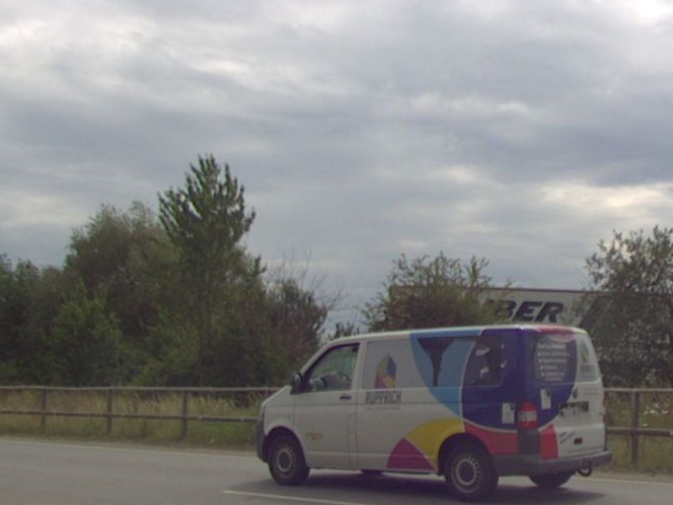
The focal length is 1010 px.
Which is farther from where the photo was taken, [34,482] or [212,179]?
[212,179]

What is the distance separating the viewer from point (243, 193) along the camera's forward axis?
37838 mm

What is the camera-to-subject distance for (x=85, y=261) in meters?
55.4

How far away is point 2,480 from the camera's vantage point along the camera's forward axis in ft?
49.6

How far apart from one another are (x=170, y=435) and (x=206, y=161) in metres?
17.6

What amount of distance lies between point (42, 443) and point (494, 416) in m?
14.8

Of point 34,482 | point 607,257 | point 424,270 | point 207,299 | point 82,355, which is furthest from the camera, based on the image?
point 82,355

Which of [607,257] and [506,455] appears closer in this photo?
[506,455]

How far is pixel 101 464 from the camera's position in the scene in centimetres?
1743

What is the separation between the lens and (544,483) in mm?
10265

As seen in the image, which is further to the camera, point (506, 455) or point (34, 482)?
point (34, 482)

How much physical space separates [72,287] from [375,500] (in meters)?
47.5

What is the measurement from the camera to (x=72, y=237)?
186ft

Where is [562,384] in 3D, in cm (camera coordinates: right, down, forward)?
(234, 133, 1024)

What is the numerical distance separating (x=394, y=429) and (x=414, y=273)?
17.1m

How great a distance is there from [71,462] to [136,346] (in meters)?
33.5

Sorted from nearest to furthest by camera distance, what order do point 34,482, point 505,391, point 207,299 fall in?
point 505,391 < point 34,482 < point 207,299

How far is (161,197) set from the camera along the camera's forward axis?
37.4 metres

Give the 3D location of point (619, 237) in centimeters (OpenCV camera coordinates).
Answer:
(727, -38, 2553)

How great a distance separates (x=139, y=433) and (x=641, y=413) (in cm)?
1441

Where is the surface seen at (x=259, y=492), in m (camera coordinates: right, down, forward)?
(-0.96, 2.94, 12.66)

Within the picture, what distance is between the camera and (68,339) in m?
45.7

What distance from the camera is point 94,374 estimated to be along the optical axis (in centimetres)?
4505
